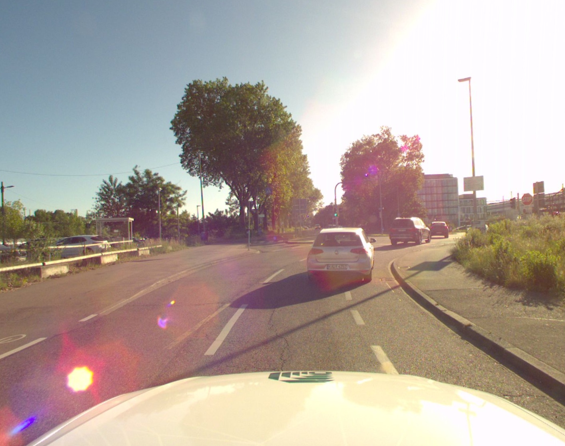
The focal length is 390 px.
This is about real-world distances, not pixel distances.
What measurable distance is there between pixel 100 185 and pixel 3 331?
26.3m

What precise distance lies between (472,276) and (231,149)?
43.3 meters

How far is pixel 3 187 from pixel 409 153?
215 feet

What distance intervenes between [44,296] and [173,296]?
329 cm

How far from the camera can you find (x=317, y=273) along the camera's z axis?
9.91 m

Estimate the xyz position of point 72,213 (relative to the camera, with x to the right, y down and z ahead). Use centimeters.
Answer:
(-3963, -178, 7449)

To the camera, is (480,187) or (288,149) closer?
(480,187)

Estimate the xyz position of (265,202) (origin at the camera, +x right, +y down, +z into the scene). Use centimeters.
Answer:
(-301, -354, 6891)

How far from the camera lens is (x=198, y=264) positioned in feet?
53.0

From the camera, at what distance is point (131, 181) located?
116 feet

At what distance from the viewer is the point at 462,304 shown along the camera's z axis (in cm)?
667

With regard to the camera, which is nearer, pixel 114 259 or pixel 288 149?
pixel 114 259

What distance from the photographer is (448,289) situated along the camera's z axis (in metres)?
8.14

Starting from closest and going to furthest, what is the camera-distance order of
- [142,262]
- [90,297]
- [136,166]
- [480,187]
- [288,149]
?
[90,297] < [142,262] < [480,187] < [136,166] < [288,149]

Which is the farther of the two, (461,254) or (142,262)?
(142,262)

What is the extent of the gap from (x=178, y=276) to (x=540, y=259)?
410 inches

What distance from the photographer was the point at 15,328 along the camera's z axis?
685 centimetres

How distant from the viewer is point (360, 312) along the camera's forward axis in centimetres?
673

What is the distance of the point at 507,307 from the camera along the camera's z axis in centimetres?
628

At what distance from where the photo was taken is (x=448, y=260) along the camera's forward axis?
13.2 m

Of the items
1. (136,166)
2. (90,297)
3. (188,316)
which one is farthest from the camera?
(136,166)

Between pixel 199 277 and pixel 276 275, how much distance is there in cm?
256

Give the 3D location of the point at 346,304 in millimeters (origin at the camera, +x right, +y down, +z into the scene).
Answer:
(1242, 1569, 7480)
